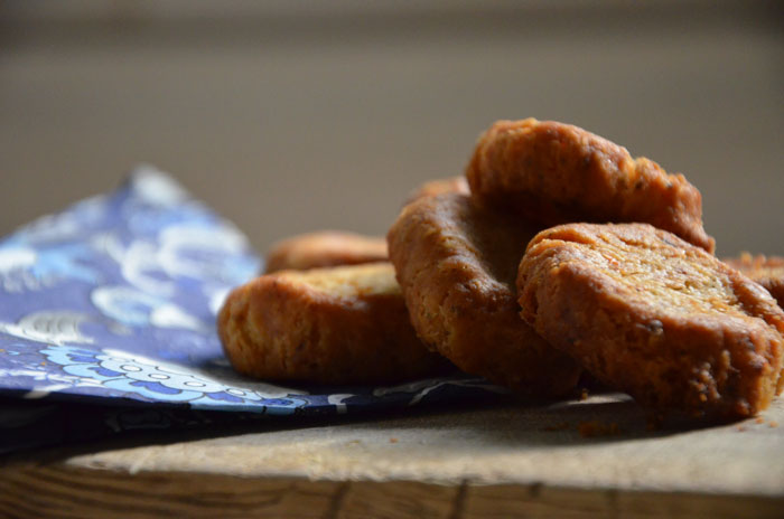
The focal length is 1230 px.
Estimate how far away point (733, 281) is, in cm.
24.8
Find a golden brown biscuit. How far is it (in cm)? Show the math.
Position in the image: (654, 318)
Endpoints: (524, 257), (782, 378)
Span in pixels = √((782 - 524)² + (378 - 257)²) = 285 px
Actual span ≈ 5.3 cm
Depth = focal length × actual span / span in pixels = 1230 × 5.3 / 285 = 22.9 cm
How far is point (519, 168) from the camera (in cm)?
26.1
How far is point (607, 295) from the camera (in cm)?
22.6
